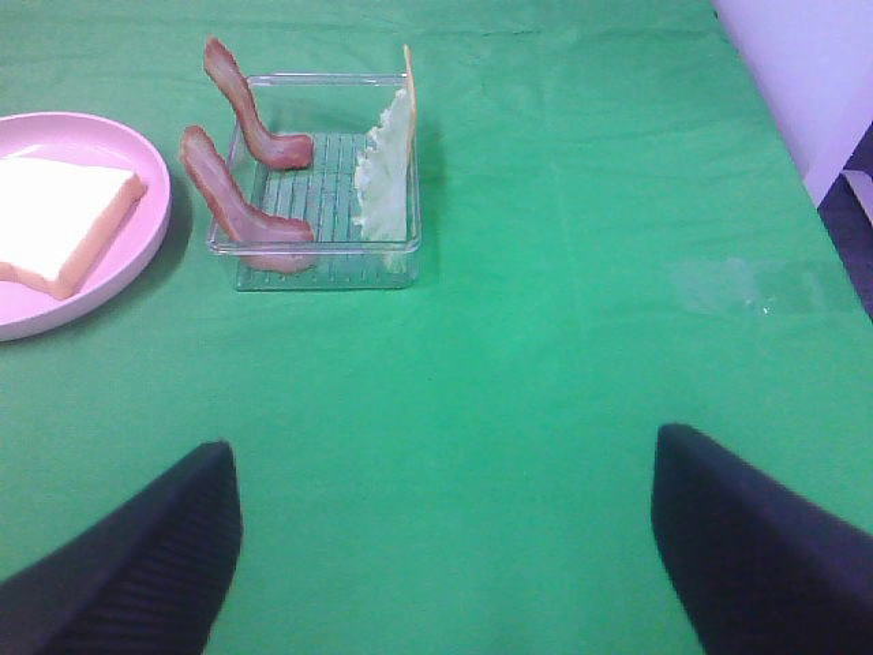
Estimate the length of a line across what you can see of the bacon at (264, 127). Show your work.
Physical span ≈ 10.3 cm
Edges: (204, 64), (302, 167)
Span in pixels = sqrt((302 - 204)^2 + (167 - 64)^2) = 142 px
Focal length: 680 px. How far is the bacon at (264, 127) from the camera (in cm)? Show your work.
Depth = focal length * physical span / span in pixels = 680 * 10.3 / 142 = 49.3 cm
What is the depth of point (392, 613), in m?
0.333
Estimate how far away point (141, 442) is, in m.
0.384
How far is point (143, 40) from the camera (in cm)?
63.9
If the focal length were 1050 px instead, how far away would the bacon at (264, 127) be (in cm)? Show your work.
Depth = focal length * physical span / span in pixels = 1050 * 10.3 / 142 = 76.2 cm
